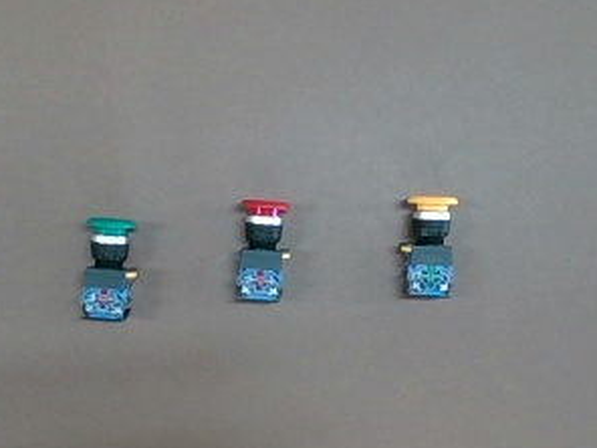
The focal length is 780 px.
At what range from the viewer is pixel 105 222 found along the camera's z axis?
60.0cm

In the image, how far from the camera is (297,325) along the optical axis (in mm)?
630

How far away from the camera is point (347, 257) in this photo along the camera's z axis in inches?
24.93

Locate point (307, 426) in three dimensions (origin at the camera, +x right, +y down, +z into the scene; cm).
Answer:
(0.7, 16.6, 62.8)

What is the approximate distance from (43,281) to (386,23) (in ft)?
1.119

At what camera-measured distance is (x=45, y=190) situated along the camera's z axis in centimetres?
62.5

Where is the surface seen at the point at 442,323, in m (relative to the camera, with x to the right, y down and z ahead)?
(0.117, 0.082, 0.634)

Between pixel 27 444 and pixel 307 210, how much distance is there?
0.983 feet

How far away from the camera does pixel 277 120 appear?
0.633m

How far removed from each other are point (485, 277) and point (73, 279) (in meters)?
0.332

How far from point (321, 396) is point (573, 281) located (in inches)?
8.84

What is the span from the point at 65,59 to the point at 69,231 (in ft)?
0.442

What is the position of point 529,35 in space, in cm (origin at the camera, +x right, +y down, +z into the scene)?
(18.1, -14.6, 64.2)

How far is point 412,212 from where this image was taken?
2.076 feet

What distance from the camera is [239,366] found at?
0.627 meters

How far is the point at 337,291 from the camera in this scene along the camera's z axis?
63.2 cm

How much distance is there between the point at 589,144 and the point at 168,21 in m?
0.348

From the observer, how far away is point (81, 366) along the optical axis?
2.040 ft
